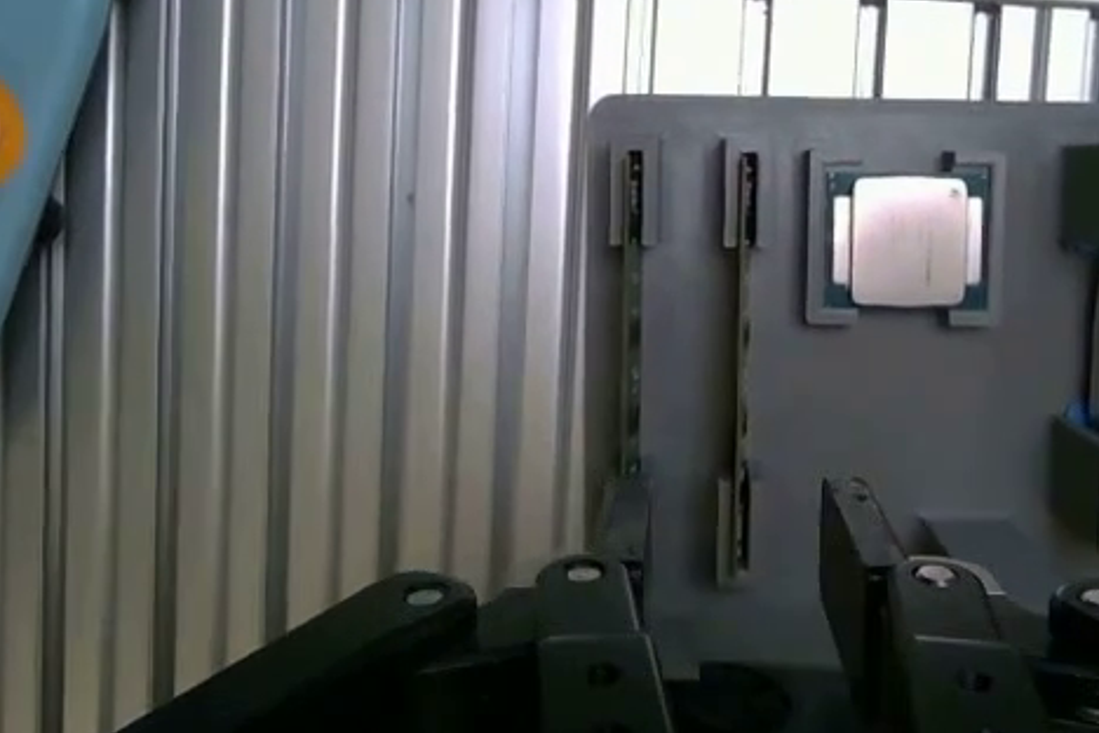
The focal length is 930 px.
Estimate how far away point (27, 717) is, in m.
0.328
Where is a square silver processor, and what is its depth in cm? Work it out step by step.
Location: (909, 219)
Opposite edges: (909, 177), (909, 306)
Apparent size = 306 - 177 = 129 px
Real size ≈ 4.2 cm
Depth = focal length * real size / apparent size = 930 * 4.2 / 129 = 30.3 cm
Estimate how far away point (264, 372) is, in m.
0.323
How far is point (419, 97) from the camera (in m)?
0.318
